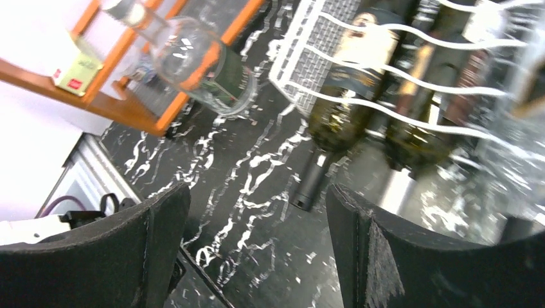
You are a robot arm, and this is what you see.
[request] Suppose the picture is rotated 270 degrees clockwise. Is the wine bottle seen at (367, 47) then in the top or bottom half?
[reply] top
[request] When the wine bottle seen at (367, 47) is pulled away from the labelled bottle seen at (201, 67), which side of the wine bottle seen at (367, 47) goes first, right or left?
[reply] right
